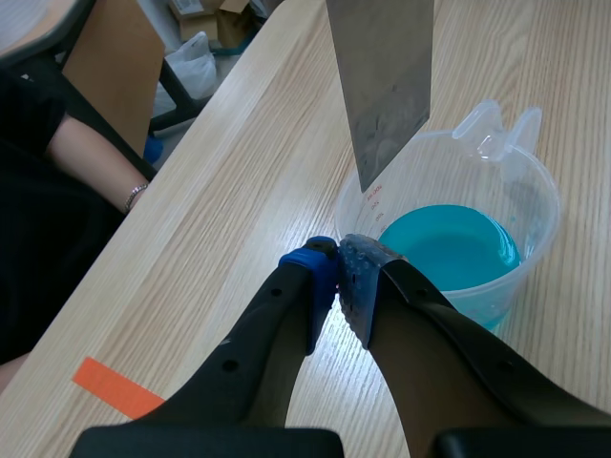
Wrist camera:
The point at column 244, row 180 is 0.0 cm above the work surface.
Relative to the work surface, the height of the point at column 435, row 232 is 1.9 cm.
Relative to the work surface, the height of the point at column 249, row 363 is 16.6 cm.
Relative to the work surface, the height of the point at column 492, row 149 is 7.7 cm.
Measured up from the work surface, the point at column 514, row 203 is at 5.3 cm.
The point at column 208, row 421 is 17.4 cm above the work surface.
